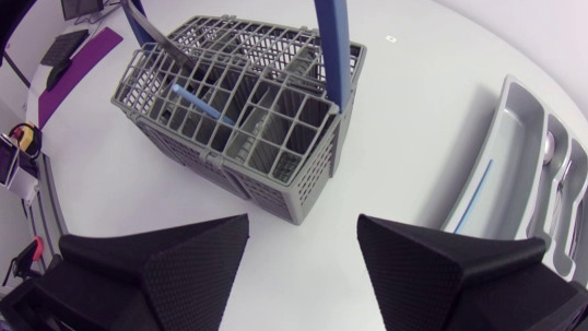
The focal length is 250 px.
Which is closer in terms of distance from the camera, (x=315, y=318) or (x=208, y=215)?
(x=315, y=318)

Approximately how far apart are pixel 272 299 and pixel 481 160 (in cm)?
26.1

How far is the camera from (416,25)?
39.3cm

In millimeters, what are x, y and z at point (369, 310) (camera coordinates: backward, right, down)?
(-207, 73, 144)

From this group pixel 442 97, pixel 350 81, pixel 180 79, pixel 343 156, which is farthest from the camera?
pixel 442 97

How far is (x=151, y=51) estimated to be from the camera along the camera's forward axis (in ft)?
0.69

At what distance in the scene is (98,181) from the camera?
0.988 ft

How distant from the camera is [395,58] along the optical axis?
1.153 ft

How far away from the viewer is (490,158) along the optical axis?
258 millimetres

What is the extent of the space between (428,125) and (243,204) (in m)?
0.25

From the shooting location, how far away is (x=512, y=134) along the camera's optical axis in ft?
0.88

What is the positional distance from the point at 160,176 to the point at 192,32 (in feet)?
0.60

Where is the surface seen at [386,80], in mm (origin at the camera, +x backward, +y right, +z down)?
(-331, 134, -124)

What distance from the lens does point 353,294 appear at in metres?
0.22

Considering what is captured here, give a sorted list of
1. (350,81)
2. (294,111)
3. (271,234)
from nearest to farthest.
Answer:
(350,81), (294,111), (271,234)

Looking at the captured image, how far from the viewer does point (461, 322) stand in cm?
3.9

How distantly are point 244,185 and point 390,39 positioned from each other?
363 mm

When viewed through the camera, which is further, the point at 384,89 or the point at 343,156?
the point at 384,89

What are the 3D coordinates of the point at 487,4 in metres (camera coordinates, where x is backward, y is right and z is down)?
(-0.355, 0.454, -0.377)

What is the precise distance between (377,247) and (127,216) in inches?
12.44

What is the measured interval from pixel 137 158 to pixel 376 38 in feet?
1.42

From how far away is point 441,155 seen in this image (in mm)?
271

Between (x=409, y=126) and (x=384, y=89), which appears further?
(x=384, y=89)
